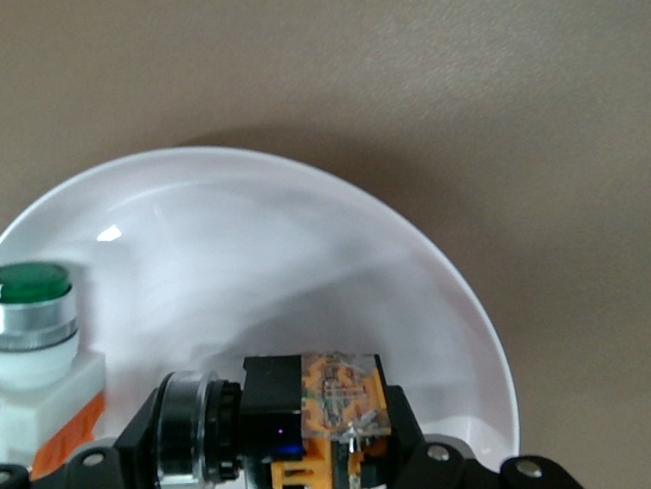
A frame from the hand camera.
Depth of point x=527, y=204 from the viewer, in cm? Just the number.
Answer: 14.2
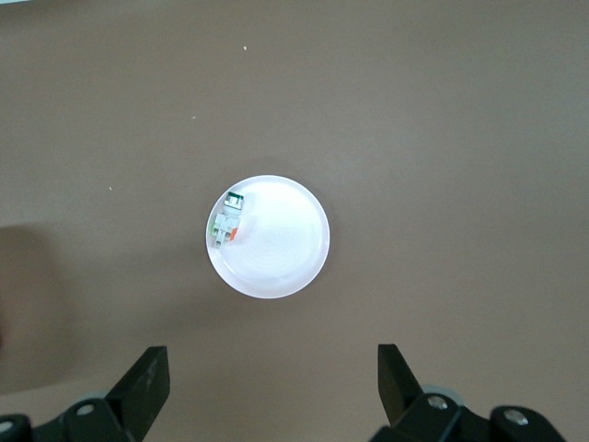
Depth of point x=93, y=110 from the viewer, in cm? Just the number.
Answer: 53.2
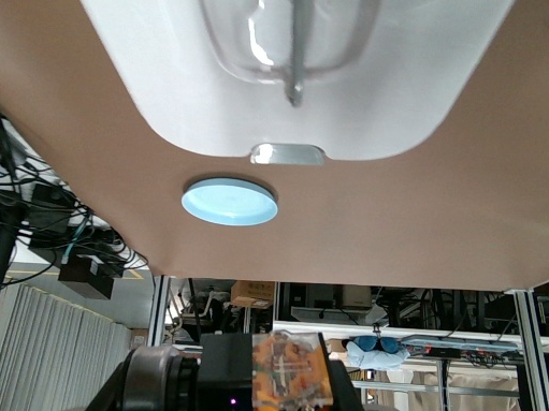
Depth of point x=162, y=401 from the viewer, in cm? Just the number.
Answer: 11.8
